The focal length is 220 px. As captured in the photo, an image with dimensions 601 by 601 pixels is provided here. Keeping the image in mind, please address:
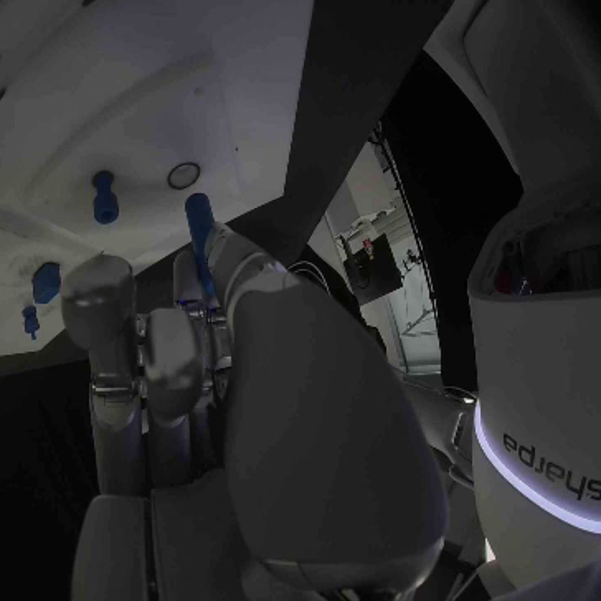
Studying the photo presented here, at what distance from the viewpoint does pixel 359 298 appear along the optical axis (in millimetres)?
1787

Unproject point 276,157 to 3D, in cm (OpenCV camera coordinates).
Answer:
(-1.7, -9.5, 17.1)

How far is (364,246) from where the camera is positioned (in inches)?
64.46

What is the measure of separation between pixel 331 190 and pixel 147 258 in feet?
0.79

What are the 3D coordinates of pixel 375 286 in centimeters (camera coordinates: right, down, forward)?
(58.2, -9.3, 169.7)

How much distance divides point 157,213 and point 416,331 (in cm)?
384.5

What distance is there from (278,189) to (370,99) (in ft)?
0.37

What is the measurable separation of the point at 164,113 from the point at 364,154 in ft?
5.79

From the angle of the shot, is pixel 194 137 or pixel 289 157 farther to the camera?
pixel 289 157

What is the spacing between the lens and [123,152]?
80 mm

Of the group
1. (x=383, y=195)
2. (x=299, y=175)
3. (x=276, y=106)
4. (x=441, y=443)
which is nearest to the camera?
(x=276, y=106)

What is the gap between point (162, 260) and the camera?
220mm

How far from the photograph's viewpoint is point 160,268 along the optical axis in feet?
0.78

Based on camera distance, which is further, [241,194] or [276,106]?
[241,194]

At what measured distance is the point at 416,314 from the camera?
330.2cm

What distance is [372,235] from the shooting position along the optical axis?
1.72m

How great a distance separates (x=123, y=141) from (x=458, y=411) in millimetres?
567

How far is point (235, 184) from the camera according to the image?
17.3 cm

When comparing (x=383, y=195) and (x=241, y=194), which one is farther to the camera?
(x=383, y=195)

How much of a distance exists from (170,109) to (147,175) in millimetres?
41

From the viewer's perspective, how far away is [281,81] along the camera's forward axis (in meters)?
0.10

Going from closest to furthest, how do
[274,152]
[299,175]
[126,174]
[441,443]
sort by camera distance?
[126,174] < [274,152] < [299,175] < [441,443]

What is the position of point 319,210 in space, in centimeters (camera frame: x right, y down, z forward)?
(3.2, -11.7, 35.4)
